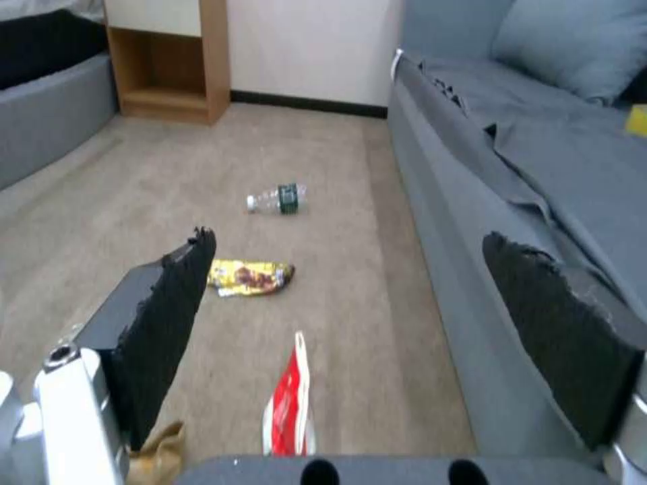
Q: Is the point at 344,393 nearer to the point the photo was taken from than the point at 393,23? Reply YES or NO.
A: YES.
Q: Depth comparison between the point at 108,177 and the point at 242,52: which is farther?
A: It would be the point at 242,52.
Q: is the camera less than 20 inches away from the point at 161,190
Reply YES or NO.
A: NO.
